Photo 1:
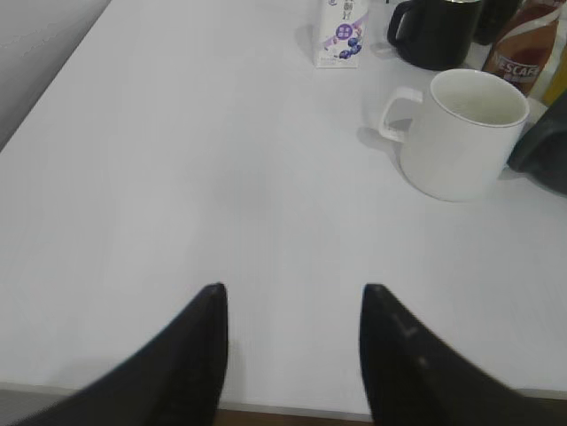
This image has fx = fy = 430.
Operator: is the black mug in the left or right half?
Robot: Right.
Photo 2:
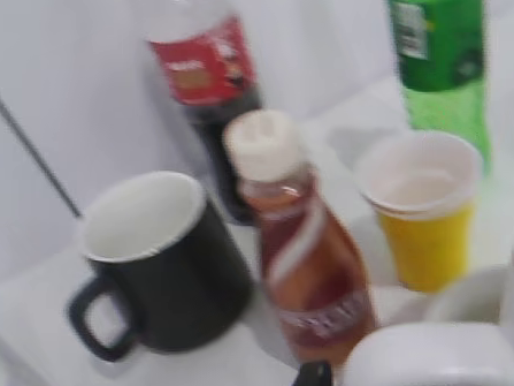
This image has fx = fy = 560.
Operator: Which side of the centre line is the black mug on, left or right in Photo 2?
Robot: Left.
